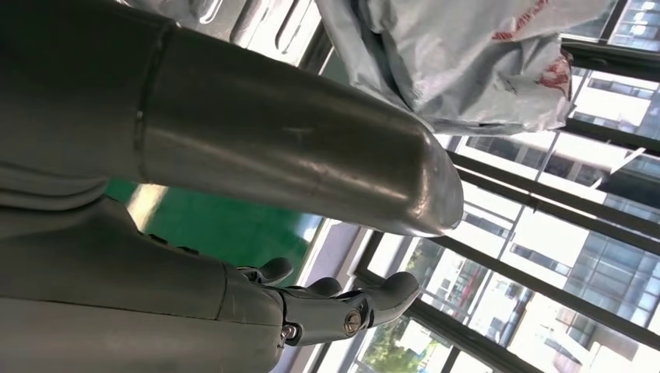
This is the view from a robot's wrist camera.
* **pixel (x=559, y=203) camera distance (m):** 2.25
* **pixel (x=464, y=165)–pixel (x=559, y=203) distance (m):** 0.67
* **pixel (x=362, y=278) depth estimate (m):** 2.55
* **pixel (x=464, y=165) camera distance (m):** 2.52
